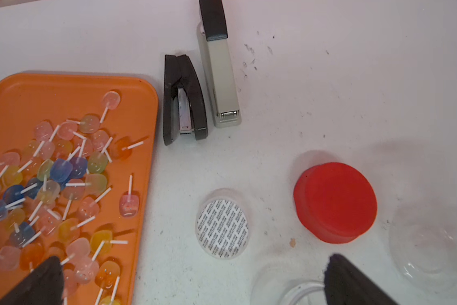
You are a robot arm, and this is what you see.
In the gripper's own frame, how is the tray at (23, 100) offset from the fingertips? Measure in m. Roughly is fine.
Left: 0.23 m; down: 0.05 m; forward: 0.26 m.
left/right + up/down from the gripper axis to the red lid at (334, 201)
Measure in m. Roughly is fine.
Right: 0.13 m; down: 0.09 m.
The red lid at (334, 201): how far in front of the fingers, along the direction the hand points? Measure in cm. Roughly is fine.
13 cm.
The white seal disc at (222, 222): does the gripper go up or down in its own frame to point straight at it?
Down.
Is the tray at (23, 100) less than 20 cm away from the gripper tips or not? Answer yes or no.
No.
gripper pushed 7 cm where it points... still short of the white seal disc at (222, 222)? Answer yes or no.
Yes.
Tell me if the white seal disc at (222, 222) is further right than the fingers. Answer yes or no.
Yes.
